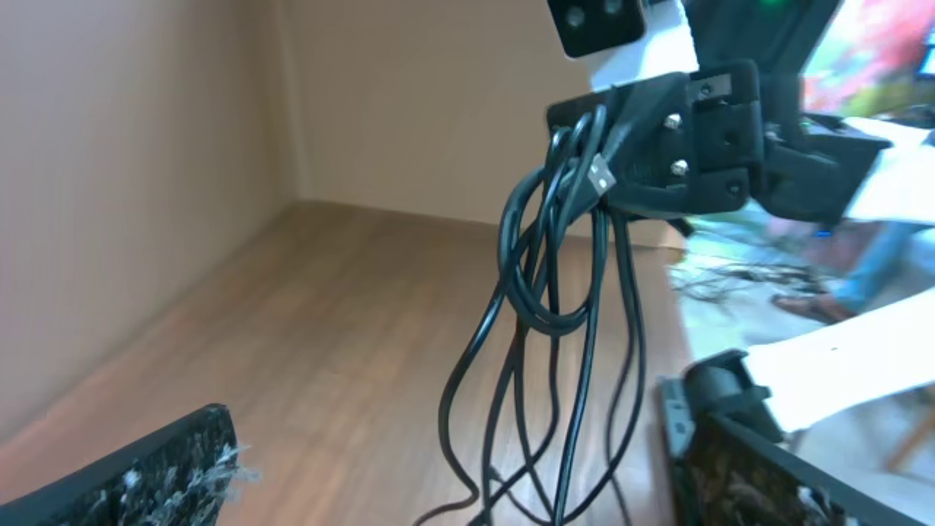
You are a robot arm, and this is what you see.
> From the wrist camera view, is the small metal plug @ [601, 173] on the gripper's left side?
No
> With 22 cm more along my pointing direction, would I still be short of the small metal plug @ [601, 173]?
No
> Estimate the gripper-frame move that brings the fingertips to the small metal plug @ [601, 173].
5.5 cm to the right, 2.0 cm up and 12.0 cm forward
